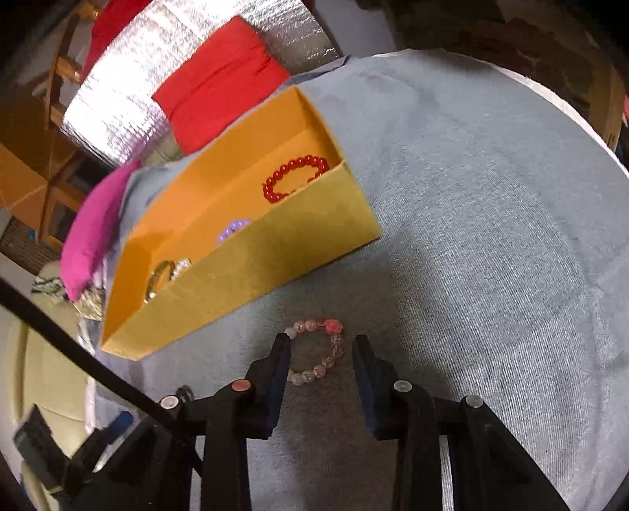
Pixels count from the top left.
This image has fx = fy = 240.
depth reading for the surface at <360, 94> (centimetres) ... 23
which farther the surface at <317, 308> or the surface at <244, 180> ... surface at <244, 180>
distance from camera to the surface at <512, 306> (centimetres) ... 10
